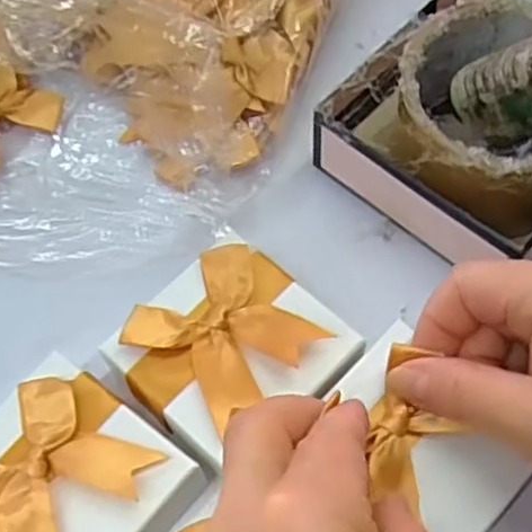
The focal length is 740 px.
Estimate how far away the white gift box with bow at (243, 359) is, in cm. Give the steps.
Opposite edges: (158, 418), (294, 282)
Real span ≈ 7.1 cm
Span in the image = sqrt((294 - 158)^2 + (418 - 282)^2) = 192 px
Depth = focal length * real span / span in the image = 740 * 7.1 / 192 = 27.4 cm
